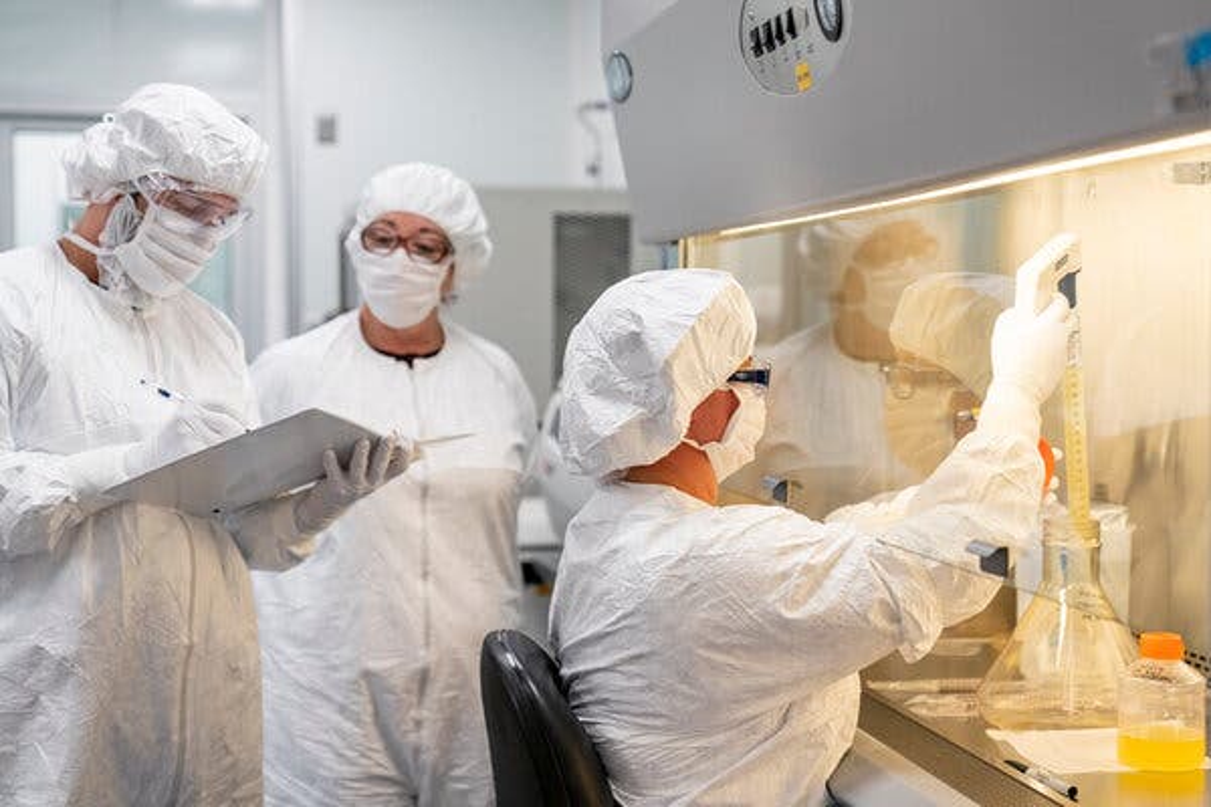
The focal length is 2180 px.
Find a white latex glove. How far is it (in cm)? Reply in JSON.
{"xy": [182, 436], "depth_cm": 273.9}
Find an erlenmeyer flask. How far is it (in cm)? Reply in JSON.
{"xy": [1060, 646], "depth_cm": 250.0}
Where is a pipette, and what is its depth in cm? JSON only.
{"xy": [1036, 297], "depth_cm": 233.6}
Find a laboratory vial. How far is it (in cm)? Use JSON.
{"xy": [1161, 709], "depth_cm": 234.8}
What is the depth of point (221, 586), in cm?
295.7
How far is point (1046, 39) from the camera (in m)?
2.001
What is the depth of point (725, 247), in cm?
300.0
